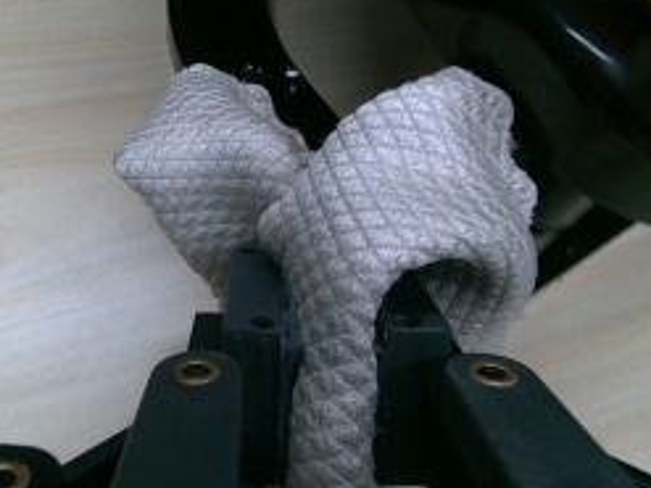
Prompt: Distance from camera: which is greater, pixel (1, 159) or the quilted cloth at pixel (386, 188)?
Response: I think pixel (1, 159).

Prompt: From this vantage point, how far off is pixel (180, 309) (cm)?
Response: It's about 16.9 cm away.

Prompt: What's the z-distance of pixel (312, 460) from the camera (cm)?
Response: That's 8.1 cm.

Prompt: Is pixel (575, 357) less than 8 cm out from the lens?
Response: No

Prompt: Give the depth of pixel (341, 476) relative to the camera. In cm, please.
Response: 8.0 cm or so.

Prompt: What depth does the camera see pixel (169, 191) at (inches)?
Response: I'd say 4.2 in.

